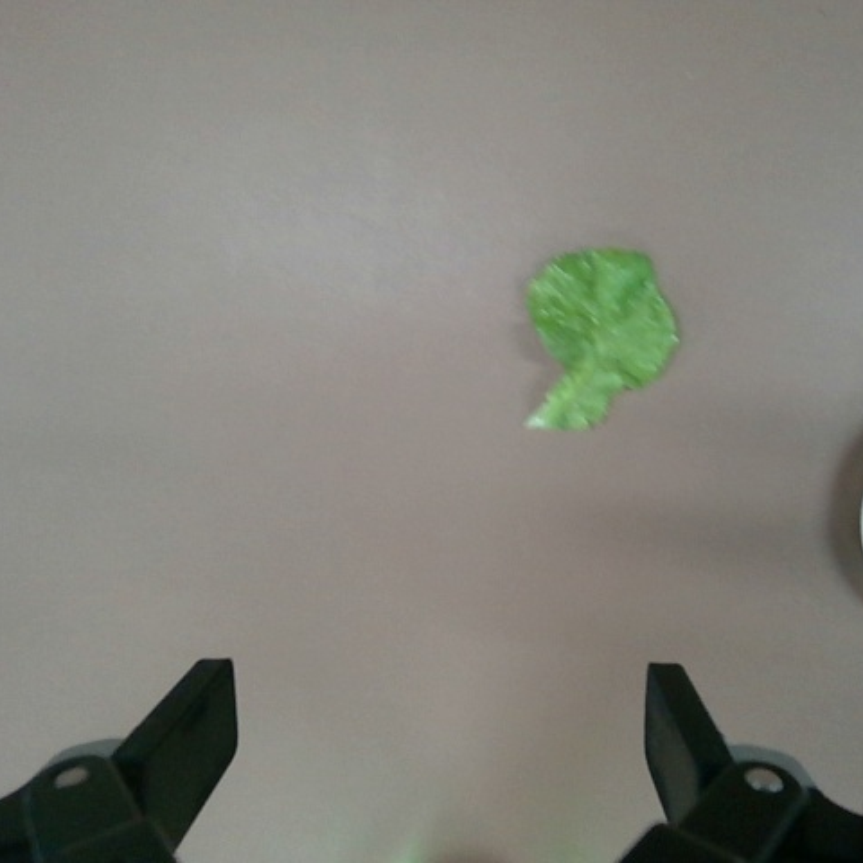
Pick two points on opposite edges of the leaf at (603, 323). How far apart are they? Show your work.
Actual size ~ 14.2 cm
Edge pixels: (603, 250), (603, 418)
Apparent size = 418 - 250 = 168 px
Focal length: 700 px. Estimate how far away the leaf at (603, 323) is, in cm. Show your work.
Distance from the camera = focal length * actual size / apparent size = 700 * 14.2 / 168 = 59.2 cm
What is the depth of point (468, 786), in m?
0.69
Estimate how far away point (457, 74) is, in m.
0.58
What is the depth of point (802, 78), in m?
0.55
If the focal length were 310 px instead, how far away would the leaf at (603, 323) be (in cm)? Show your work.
Distance from the camera = focal length * actual size / apparent size = 310 * 14.2 / 168 = 26.2 cm
